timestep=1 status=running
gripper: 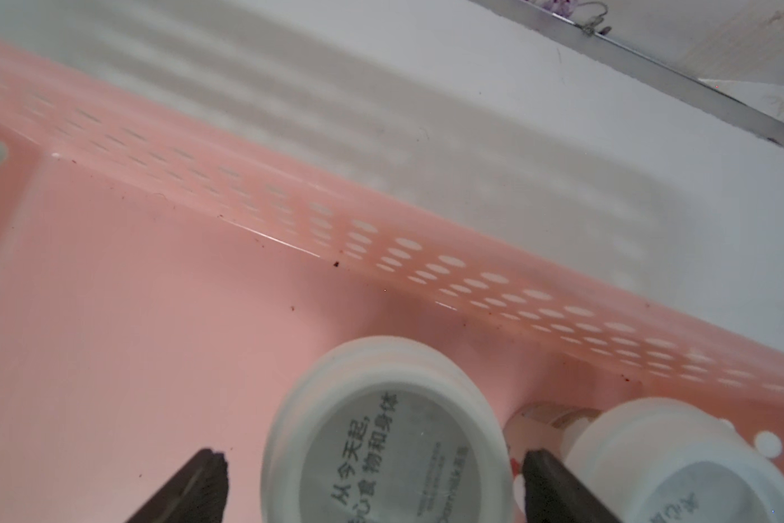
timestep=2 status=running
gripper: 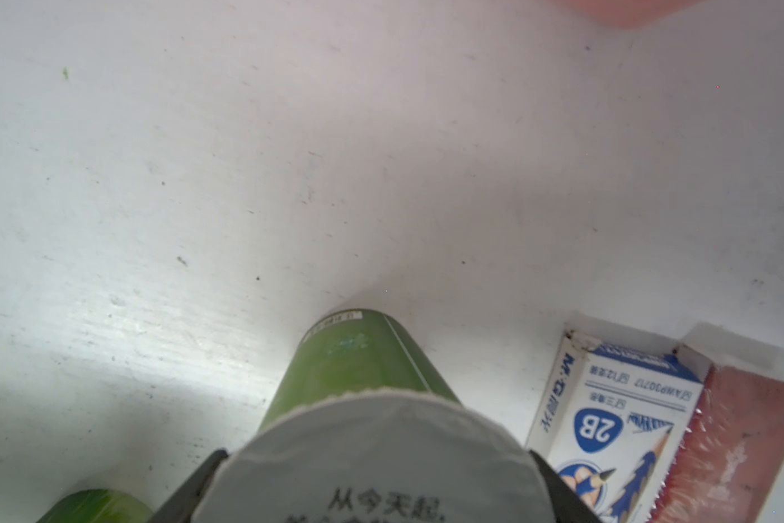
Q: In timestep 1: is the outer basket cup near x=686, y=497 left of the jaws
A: no
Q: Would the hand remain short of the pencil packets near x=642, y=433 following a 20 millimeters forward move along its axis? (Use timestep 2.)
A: yes
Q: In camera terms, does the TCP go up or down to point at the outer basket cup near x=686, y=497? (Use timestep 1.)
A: Direction: down.
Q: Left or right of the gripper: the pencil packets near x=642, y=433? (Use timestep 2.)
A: right
